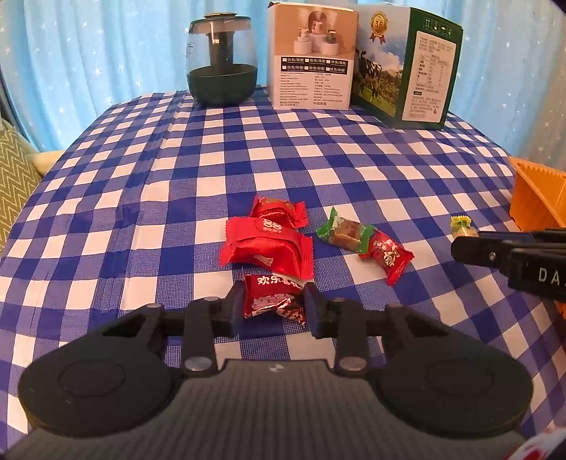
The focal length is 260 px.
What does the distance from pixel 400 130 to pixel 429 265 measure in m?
0.268

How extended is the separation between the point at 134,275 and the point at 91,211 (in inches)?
4.18

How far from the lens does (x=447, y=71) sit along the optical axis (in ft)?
1.011

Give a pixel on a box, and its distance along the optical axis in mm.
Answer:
(311, 57), 351 mm

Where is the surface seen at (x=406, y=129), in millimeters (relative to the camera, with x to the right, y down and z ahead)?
(214, -154, 375)

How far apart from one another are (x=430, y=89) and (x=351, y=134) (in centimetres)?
16.9

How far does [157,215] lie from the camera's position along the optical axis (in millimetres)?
222

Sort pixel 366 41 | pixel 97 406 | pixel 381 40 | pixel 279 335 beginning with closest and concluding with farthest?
pixel 97 406
pixel 279 335
pixel 381 40
pixel 366 41

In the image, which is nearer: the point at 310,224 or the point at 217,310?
the point at 217,310

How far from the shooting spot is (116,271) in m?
0.177

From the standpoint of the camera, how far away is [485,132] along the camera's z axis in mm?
642

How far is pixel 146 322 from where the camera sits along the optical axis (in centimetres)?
7.7

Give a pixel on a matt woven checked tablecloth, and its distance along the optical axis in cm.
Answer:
[318, 170], 27.3 cm

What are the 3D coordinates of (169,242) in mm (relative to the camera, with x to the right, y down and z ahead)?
(-85, 15, 201)

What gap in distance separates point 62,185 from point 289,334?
32.0 centimetres

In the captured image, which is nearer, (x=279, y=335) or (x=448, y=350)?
(x=448, y=350)

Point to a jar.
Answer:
(222, 59)

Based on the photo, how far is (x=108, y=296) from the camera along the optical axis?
0.162 meters

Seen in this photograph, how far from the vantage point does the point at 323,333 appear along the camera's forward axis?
94 mm

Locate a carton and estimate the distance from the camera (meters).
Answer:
(406,67), 0.299 meters

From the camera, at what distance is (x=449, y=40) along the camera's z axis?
268mm
